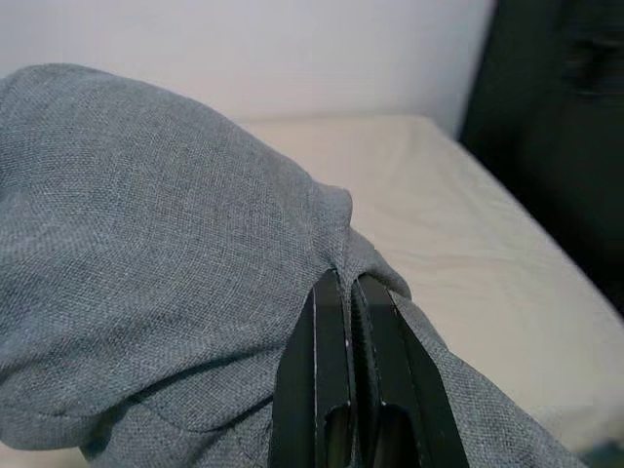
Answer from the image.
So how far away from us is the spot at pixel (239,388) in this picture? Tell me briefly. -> About 98 millimeters from the camera.
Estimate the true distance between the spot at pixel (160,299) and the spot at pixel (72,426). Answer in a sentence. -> They're about 39 millimeters apart.
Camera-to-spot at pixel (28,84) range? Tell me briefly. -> 134 millimeters, roughly.
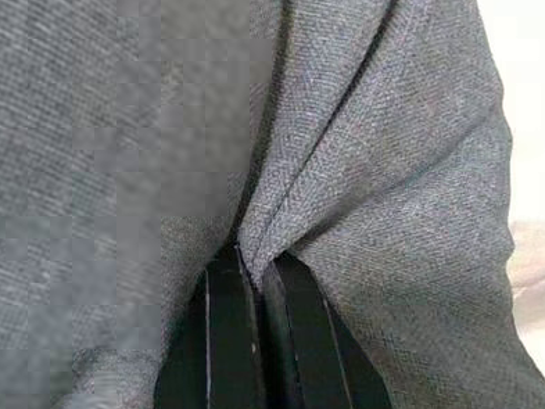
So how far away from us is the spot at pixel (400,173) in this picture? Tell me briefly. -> About 102 millimeters from the camera.
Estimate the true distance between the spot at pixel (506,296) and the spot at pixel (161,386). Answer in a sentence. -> They're about 77 millimeters apart.
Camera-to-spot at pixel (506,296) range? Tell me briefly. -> 117 millimeters, roughly.
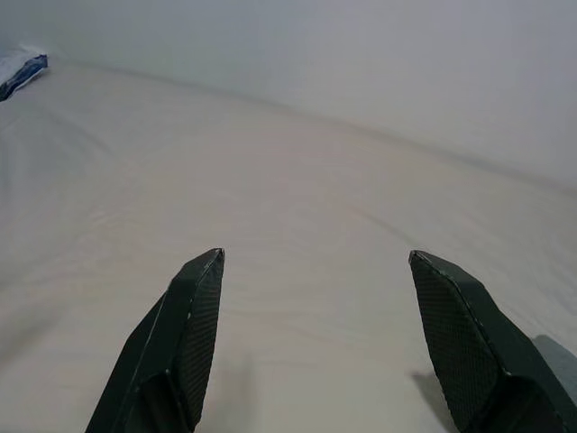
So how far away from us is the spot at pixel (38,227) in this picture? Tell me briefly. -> About 462 millimeters from the camera.
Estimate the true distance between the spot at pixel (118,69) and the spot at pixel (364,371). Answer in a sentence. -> They're about 828 millimeters apart.
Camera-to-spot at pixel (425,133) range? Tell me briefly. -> 841 millimeters, roughly.
